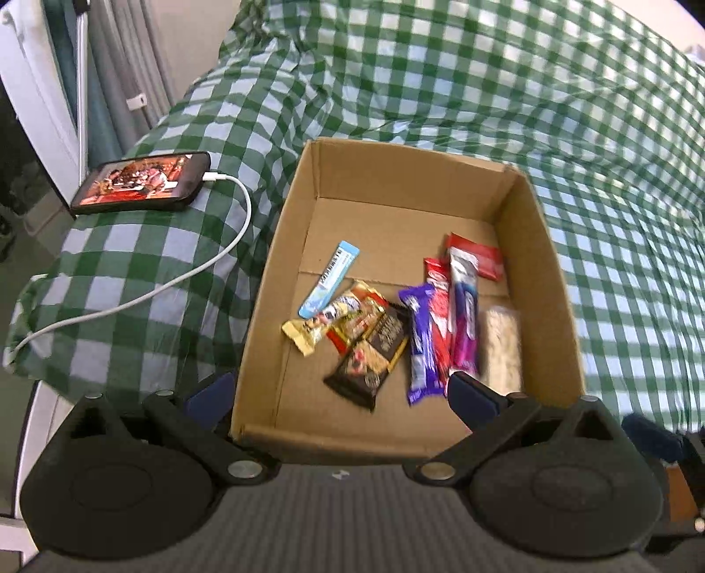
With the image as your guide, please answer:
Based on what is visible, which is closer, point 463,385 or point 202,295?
point 463,385

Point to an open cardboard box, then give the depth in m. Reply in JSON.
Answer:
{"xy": [281, 247], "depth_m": 0.307}

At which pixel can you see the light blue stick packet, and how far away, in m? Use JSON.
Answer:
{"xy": [329, 278], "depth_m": 0.372}

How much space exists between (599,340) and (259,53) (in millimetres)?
733

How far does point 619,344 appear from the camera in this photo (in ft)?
1.18

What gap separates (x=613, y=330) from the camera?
14.78 inches

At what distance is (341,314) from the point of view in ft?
1.11

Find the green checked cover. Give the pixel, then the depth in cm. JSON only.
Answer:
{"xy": [441, 87], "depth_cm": 52.8}

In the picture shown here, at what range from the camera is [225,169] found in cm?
32.5

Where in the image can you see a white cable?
[162,288]

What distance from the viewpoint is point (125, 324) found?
216 mm

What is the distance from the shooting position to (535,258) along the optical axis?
0.33 metres

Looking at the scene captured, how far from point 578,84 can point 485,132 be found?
0.26m

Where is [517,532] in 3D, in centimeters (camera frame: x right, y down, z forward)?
(2.9, 3.9, 3.7)

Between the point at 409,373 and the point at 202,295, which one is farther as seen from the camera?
the point at 409,373

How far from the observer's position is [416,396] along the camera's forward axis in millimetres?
308

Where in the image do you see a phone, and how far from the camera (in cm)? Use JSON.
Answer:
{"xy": [140, 186], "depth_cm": 26.7}

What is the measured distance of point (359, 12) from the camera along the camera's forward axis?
1.443 feet

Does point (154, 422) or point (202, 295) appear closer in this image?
point (154, 422)

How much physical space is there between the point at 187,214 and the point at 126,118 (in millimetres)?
571

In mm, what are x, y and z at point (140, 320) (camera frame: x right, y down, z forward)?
(-161, 21, 224)

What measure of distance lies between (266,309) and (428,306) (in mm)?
171
